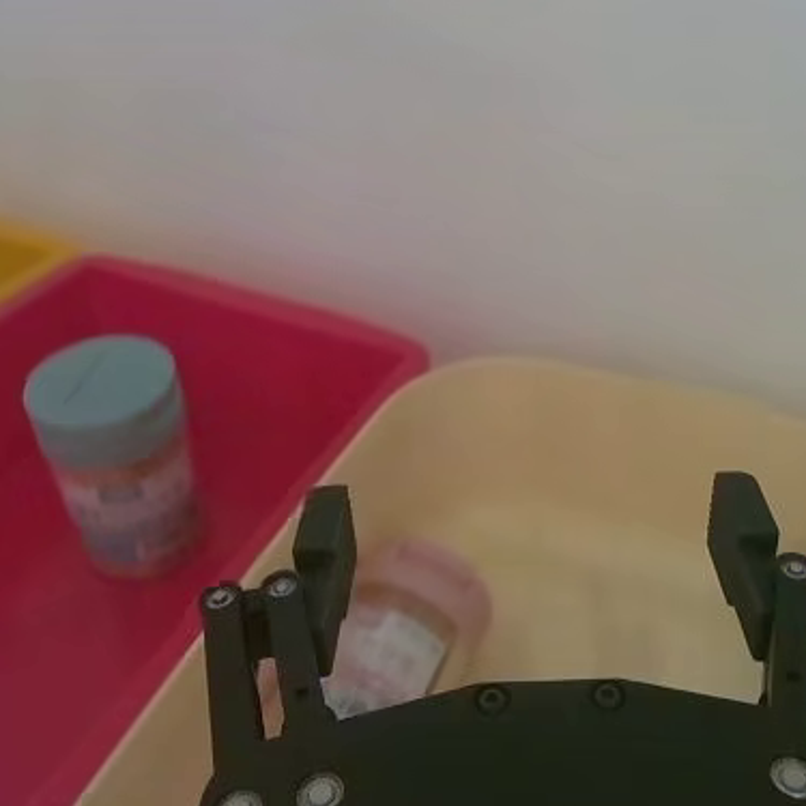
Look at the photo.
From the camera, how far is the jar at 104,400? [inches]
Somewhere near 10.9 in.
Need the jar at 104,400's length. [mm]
My estimate is 88 mm.
